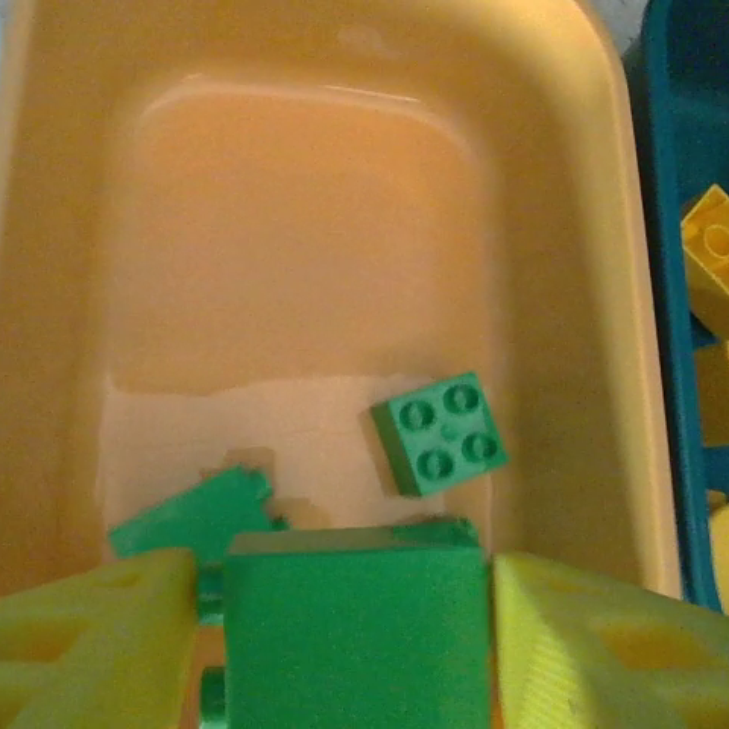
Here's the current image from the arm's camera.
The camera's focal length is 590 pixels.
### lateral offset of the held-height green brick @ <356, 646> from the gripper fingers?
Measured sideways from the fingers, the position of the held-height green brick @ <356, 646> is 0.2 cm to the right.

